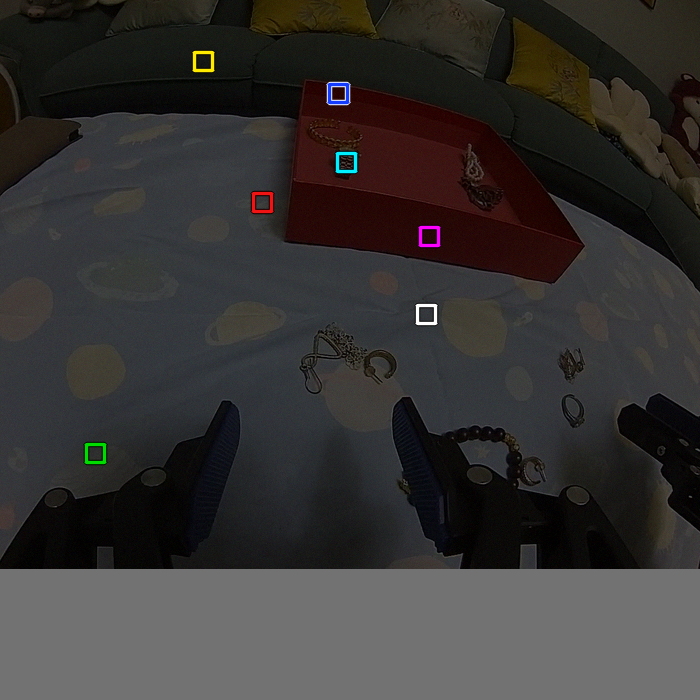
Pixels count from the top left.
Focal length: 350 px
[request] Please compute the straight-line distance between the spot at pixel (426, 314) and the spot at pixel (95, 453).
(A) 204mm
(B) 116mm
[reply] (A) 204mm
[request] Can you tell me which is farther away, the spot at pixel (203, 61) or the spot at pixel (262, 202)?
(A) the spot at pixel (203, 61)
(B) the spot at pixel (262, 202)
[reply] (A) the spot at pixel (203, 61)
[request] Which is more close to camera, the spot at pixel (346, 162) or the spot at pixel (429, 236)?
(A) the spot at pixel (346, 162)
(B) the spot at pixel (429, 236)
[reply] (B) the spot at pixel (429, 236)
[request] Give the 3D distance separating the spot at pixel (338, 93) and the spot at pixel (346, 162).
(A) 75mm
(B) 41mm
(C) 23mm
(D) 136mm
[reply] (D) 136mm
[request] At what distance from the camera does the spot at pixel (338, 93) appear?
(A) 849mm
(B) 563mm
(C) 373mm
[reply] (C) 373mm
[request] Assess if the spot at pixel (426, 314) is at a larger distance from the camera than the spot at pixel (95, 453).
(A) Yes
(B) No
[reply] (A) Yes
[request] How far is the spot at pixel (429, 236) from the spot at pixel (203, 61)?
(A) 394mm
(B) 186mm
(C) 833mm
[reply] (C) 833mm
